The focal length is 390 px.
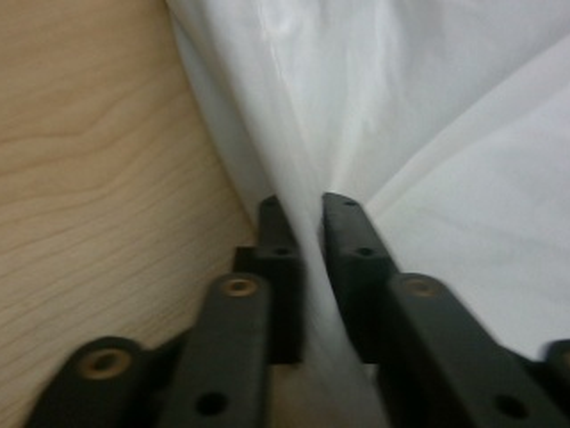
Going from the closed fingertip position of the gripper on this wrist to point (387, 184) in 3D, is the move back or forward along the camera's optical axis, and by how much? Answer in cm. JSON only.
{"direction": "forward", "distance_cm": 2.8}

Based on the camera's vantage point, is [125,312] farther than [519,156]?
No

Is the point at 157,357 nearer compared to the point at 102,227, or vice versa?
the point at 157,357

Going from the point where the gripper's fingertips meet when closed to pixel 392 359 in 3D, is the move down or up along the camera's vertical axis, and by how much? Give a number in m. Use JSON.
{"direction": "down", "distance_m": 0.019}

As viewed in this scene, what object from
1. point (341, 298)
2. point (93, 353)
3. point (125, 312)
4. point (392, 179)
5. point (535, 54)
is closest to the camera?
point (93, 353)

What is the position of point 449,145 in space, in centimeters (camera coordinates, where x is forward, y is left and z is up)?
(15.8, -6.6, 2.8)

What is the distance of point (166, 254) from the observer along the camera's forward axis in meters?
0.127

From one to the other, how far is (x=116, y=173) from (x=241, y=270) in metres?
0.076

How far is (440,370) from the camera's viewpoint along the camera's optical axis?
0.054 m

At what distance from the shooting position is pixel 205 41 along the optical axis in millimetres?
143

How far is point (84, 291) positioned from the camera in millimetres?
117

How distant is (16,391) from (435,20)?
0.212 metres

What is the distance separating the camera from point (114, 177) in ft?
0.440

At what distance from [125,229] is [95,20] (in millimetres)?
100

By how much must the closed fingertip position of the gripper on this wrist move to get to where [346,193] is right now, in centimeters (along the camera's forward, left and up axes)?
(2.0, -1.6, 1.5)

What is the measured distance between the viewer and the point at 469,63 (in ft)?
0.563

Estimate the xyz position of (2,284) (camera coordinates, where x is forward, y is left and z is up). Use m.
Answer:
(0.115, 0.087, -0.022)

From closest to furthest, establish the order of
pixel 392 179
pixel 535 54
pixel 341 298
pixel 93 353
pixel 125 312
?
1. pixel 93 353
2. pixel 341 298
3. pixel 125 312
4. pixel 392 179
5. pixel 535 54

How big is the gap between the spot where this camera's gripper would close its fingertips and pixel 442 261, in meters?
0.051

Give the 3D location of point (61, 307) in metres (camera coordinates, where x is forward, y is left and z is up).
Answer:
(0.115, 0.068, -0.028)

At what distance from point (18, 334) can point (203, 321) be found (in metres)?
0.081

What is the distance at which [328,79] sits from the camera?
16.0 cm

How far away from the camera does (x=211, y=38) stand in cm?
13.9

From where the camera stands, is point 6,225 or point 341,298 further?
point 6,225

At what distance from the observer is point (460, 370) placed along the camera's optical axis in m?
0.054

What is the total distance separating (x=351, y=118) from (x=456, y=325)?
105 millimetres

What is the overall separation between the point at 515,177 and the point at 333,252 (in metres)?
0.109
